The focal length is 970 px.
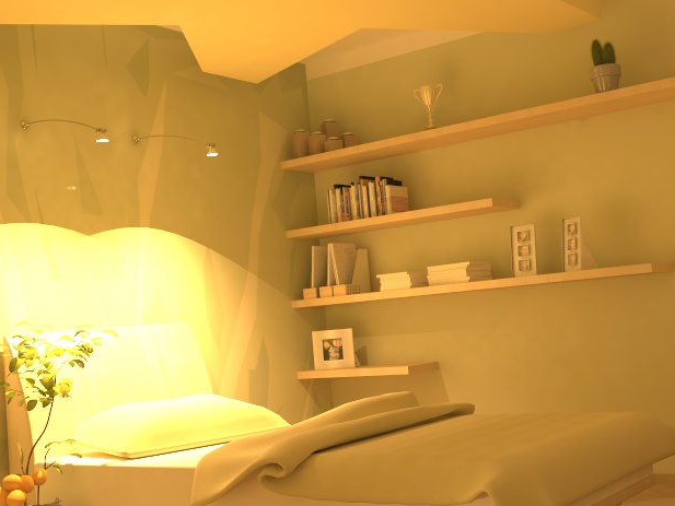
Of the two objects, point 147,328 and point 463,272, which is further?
point 463,272

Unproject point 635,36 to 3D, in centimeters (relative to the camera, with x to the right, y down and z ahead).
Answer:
(143, -104, 461)

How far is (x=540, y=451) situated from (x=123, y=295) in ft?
8.02

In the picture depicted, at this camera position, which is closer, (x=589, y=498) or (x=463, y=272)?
(x=589, y=498)

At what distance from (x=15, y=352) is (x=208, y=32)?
1.59 metres

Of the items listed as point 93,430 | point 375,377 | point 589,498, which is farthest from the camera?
point 375,377

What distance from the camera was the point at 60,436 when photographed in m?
3.97

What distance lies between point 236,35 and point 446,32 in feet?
4.56

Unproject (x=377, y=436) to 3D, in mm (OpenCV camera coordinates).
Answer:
(142, 641, 3396)

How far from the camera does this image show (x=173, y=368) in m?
4.55

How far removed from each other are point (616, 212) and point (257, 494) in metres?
2.42

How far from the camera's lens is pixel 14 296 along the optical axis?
4.10 m

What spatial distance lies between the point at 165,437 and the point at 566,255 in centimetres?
209

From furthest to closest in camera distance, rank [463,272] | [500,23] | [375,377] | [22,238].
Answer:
[375,377] → [463,272] → [500,23] → [22,238]

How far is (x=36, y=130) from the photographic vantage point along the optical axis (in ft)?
14.0

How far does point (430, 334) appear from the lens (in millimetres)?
5301

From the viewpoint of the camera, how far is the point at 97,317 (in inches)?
174

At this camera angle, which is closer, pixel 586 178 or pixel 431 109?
pixel 586 178

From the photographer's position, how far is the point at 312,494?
2.90 metres

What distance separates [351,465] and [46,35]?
8.44 ft

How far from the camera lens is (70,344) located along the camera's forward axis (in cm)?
418

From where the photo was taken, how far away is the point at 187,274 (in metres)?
4.90

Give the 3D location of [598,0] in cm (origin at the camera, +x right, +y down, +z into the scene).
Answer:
(124, -120, 455)
